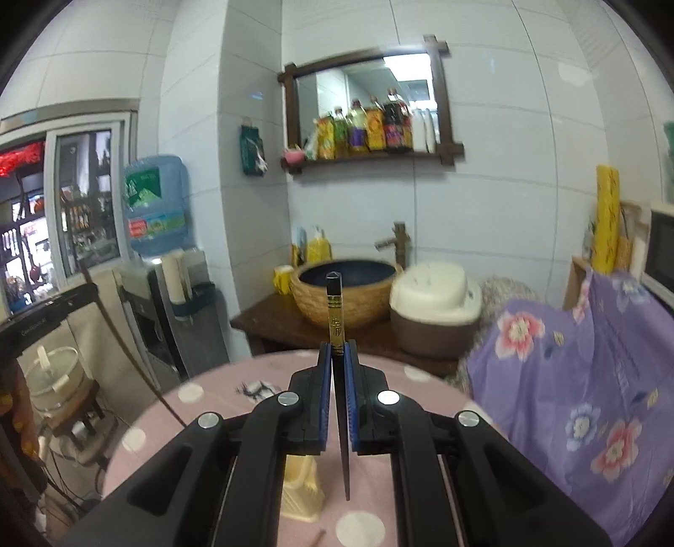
Query: What's the spatial distance between the point at column 462, row 322 and the holder at pixel column 301, row 492?
Options: 0.26 m | 0.86 m | 0.15 m | 0.47 m
Result: 0.47 m
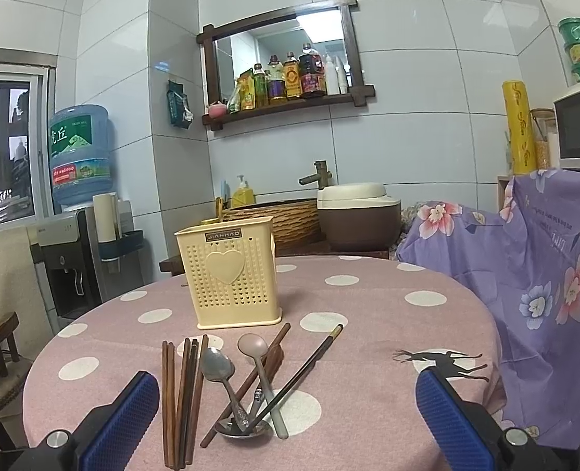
Query: What's the spatial distance between the point at column 398, row 141 and the cream holder at pixel column 230, row 277?
Options: 1.04 m | 0.56 m
Result: 1.04 m
